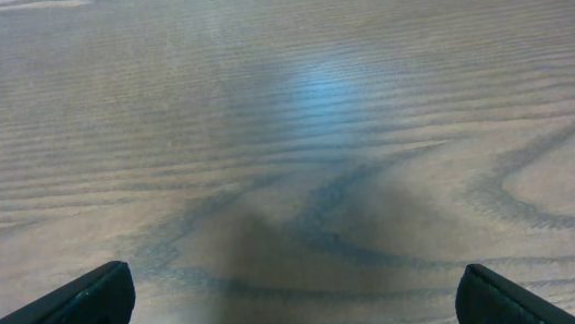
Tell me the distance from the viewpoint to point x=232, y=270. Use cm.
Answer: 19.5 cm
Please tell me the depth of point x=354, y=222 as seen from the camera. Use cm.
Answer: 20.3 cm
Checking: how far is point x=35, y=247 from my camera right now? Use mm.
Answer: 205 mm
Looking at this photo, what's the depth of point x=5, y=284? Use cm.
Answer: 19.8 cm
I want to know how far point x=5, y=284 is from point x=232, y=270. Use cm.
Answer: 12.7 cm
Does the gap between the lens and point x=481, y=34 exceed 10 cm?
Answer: yes
